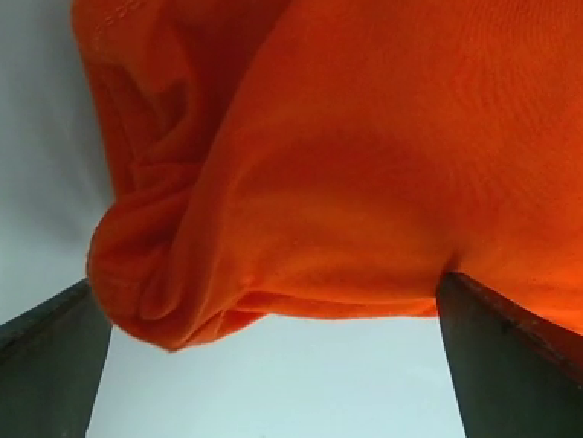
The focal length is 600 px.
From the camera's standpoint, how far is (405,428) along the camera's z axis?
0.682 ft

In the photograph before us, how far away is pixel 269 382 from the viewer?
0.623 ft

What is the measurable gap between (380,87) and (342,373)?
0.101m

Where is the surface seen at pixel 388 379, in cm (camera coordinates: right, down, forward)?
(3.1, 5.1, 19.1)

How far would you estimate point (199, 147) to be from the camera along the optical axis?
126 mm

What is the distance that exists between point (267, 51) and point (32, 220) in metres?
0.078

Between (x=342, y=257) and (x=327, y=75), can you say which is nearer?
(x=327, y=75)

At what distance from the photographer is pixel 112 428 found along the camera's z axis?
203 mm

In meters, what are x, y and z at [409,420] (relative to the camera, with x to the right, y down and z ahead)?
(0.041, 0.069, 0.205)

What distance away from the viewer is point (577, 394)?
3.22 inches

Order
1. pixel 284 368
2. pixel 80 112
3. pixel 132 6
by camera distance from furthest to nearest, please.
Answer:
pixel 284 368
pixel 80 112
pixel 132 6

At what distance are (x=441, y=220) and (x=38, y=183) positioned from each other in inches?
3.76

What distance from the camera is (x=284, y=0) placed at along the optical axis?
0.369ft

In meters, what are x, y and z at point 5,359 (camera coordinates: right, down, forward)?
(-0.045, 0.022, 0.091)

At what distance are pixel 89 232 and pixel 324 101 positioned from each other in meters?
0.072

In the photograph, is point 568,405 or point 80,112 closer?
point 568,405

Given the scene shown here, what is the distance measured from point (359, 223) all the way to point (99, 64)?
65mm

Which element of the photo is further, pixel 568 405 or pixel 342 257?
pixel 342 257

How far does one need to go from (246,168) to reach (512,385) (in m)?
0.063

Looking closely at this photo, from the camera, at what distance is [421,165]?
0.131 meters

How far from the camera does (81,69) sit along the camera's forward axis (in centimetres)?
12.3

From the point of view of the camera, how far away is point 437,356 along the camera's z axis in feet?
0.607

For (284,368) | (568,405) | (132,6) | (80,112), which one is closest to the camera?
(568,405)
